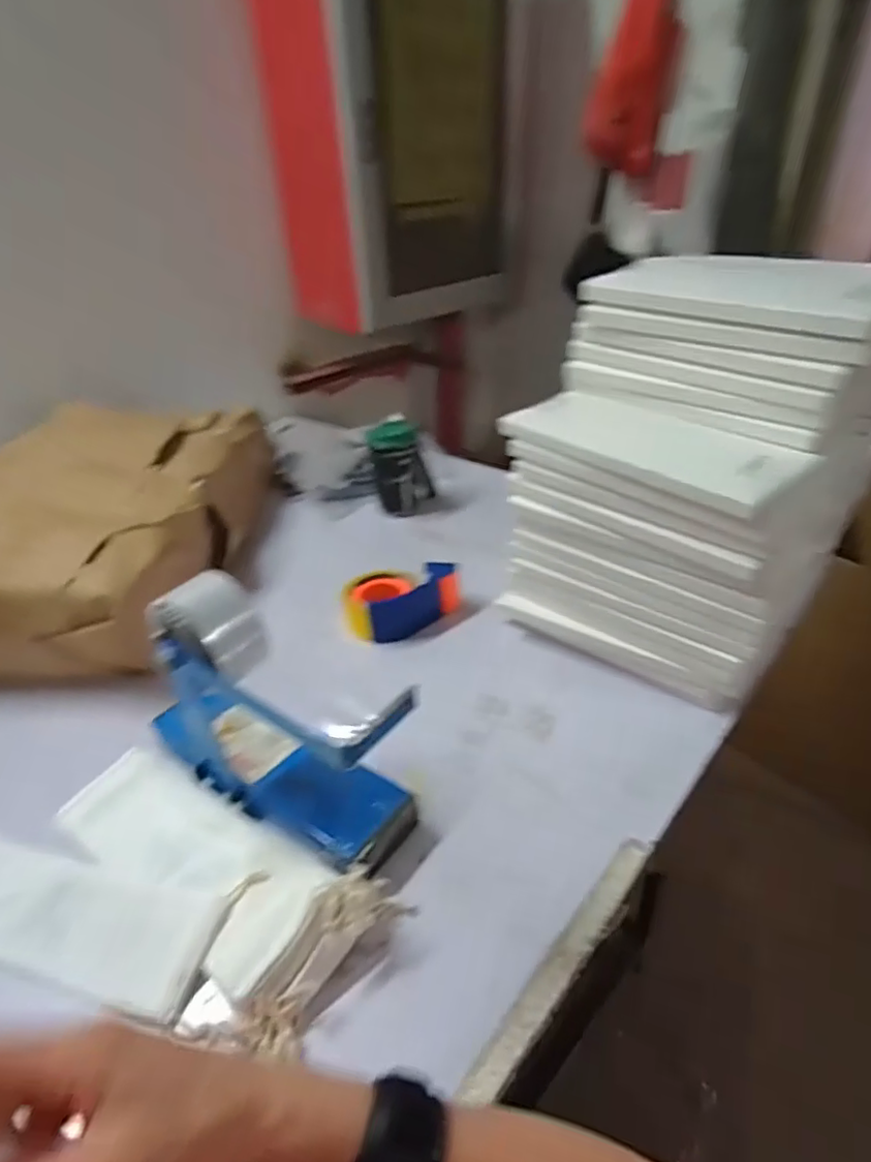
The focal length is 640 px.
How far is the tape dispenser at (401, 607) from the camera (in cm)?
81.8
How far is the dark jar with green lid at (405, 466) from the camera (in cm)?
105.7
